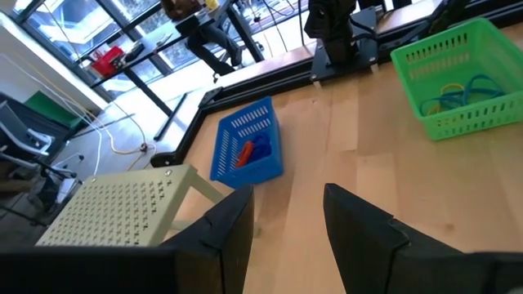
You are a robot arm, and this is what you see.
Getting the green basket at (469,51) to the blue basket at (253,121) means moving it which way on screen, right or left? Left.
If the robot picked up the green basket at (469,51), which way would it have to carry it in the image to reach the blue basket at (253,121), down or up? Down.
